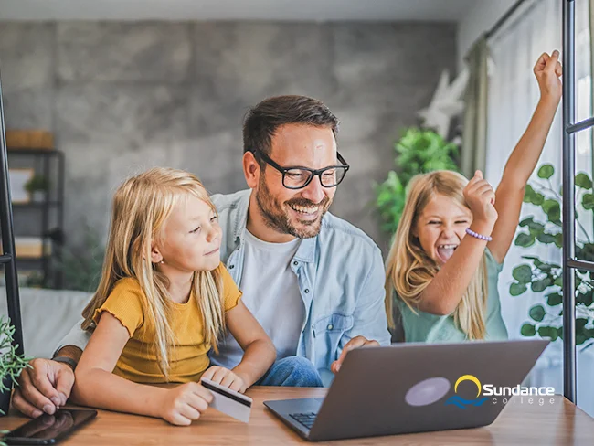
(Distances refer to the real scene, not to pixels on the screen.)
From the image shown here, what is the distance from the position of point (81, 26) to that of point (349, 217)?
2714mm

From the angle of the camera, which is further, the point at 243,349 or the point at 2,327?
the point at 243,349

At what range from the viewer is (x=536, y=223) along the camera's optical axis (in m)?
1.95

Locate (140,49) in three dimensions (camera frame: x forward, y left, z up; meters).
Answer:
(5.26, 1.30, 1.43)

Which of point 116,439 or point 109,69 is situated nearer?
point 116,439

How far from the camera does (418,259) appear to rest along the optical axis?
1.92 m

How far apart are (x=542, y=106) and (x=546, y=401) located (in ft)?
2.56

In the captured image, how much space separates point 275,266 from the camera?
172 centimetres

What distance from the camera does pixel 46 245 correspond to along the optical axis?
5.18m

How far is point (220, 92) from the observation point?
5.27 m

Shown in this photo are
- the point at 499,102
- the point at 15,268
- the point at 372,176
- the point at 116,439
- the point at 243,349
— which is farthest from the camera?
the point at 372,176

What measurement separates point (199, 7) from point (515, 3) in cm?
243

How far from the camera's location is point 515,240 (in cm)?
200

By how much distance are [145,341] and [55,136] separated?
4.42 meters

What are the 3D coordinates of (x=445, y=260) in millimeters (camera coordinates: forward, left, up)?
(1895, -442, -110)

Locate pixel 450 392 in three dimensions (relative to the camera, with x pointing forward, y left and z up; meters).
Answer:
(1.01, -0.24, -0.27)

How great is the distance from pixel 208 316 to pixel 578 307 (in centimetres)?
103

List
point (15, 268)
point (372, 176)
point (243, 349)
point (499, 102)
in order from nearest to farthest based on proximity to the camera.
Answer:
1. point (15, 268)
2. point (243, 349)
3. point (499, 102)
4. point (372, 176)

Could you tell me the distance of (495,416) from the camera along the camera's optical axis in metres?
1.06

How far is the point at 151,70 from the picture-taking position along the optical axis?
528cm

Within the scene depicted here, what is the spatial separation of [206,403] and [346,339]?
744mm

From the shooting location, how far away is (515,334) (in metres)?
3.37

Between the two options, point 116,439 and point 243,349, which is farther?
point 243,349
